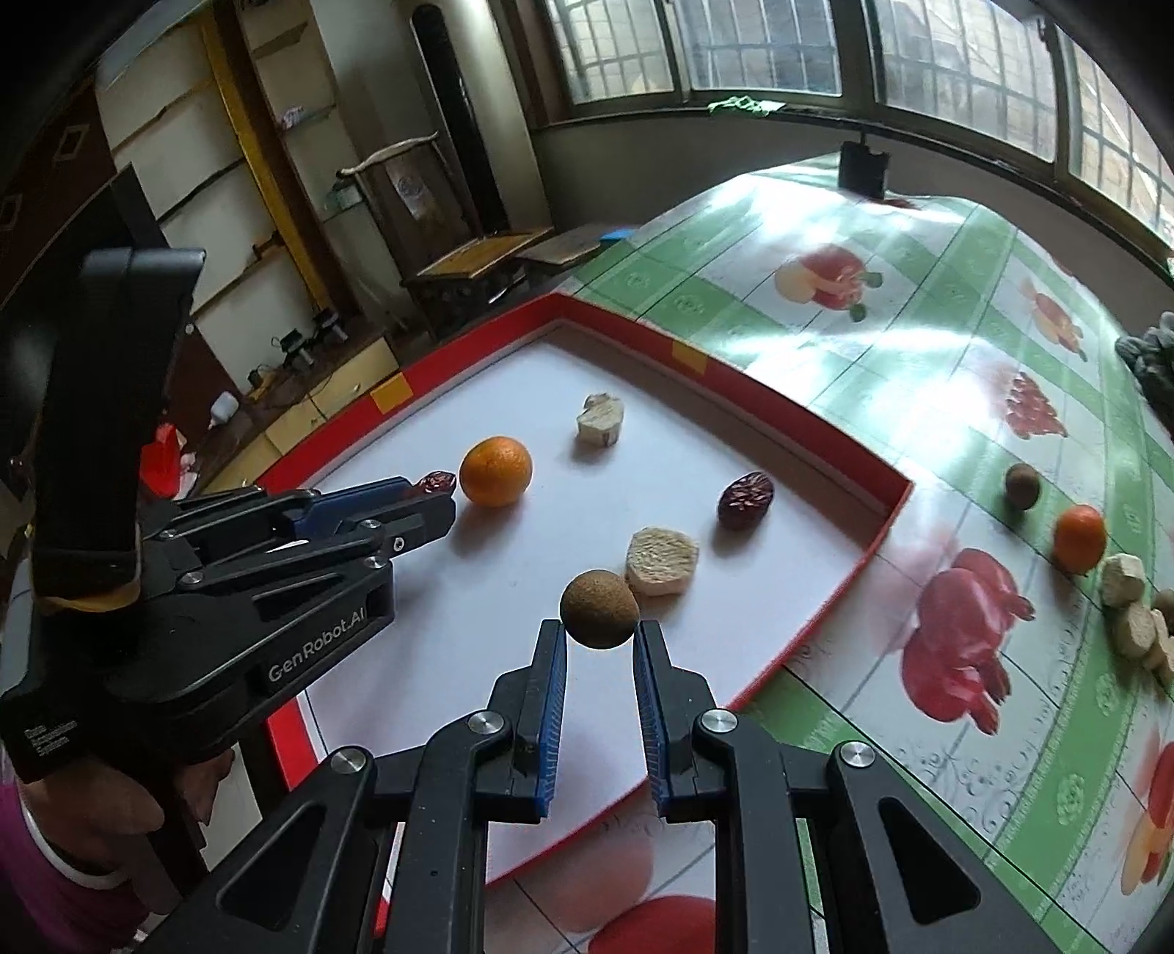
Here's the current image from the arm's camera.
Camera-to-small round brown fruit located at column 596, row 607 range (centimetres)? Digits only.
11.9
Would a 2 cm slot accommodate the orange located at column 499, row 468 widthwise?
No
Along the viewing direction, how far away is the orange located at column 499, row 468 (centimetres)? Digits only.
19.3
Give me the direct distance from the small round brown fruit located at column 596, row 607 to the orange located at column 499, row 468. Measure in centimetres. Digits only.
9.6
